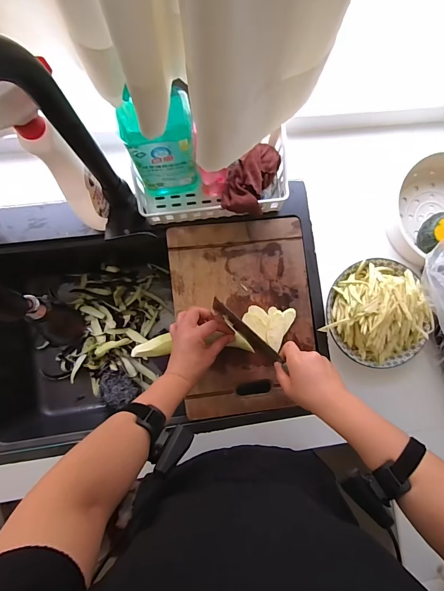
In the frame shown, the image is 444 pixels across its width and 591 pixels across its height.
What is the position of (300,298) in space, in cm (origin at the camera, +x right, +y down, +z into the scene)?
(15.4, 0.8, 62.6)

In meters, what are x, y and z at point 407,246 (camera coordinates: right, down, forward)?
(0.349, -0.089, 0.595)

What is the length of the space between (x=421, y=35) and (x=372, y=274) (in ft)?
1.675

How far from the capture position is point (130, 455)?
0.380m

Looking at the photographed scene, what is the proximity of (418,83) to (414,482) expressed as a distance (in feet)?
2.596

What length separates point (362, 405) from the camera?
41.0 centimetres

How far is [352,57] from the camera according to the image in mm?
750

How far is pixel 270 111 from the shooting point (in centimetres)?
38.4

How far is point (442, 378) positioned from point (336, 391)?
12.80 inches

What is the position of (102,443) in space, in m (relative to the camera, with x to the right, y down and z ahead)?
(-0.133, 0.169, 0.369)

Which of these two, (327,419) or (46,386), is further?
(46,386)

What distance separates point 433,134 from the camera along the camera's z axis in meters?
0.704

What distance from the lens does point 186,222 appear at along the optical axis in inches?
25.40

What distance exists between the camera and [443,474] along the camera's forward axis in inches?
13.19

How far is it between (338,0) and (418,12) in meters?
0.547

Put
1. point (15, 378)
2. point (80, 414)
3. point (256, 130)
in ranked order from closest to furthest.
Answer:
point (256, 130) < point (15, 378) < point (80, 414)

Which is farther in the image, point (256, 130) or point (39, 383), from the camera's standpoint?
point (39, 383)

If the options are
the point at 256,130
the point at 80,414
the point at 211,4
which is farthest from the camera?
the point at 80,414

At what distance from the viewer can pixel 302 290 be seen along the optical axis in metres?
0.628

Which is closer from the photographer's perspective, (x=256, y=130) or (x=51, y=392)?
(x=256, y=130)

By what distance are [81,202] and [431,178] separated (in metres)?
0.660

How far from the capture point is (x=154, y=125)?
41.4cm

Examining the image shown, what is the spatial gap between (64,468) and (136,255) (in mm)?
580
